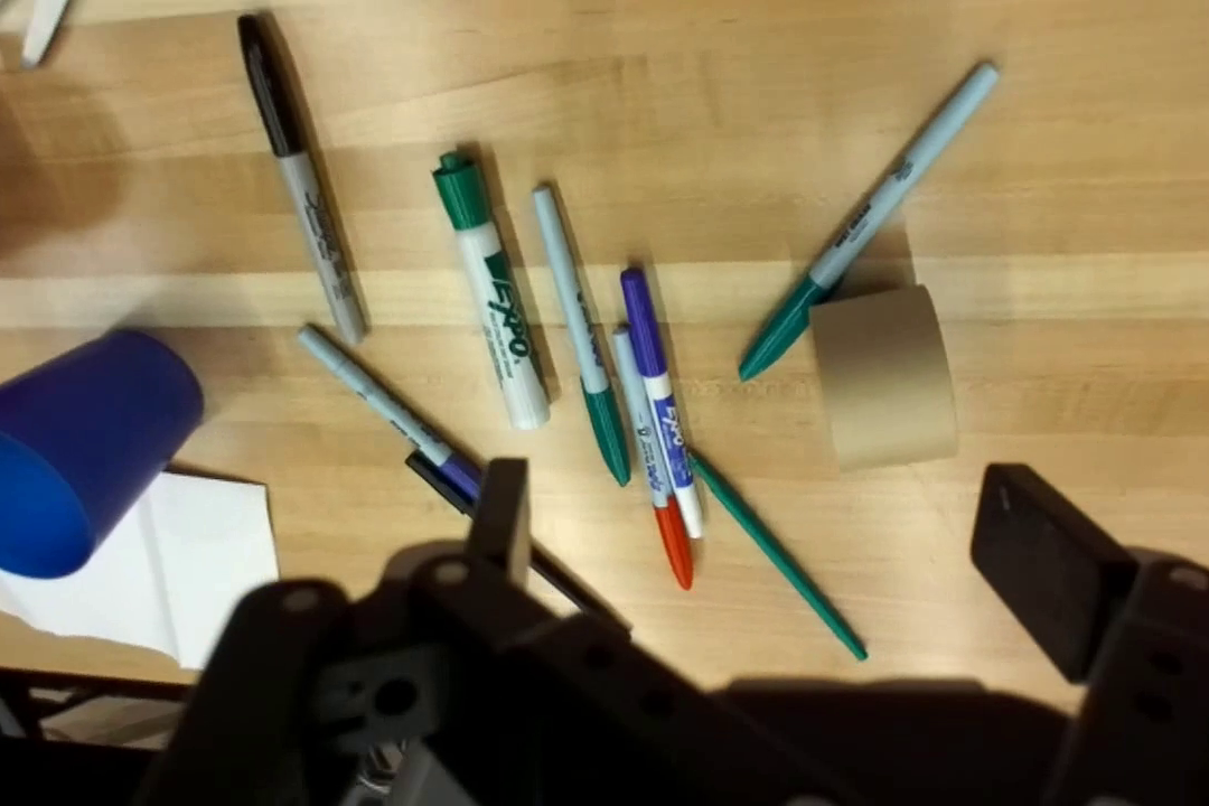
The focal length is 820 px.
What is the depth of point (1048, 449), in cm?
34.4
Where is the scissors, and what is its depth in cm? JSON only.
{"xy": [31, 52], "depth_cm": 33.1}
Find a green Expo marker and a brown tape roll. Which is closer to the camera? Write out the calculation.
Green Expo marker: at (599, 399), depth: about 36.0 cm
Brown tape roll: at (882, 365), depth: about 27.9 cm
Comparison: 27.9 < 36.0
Closer to the camera: brown tape roll
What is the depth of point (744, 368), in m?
0.342
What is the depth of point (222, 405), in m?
0.413
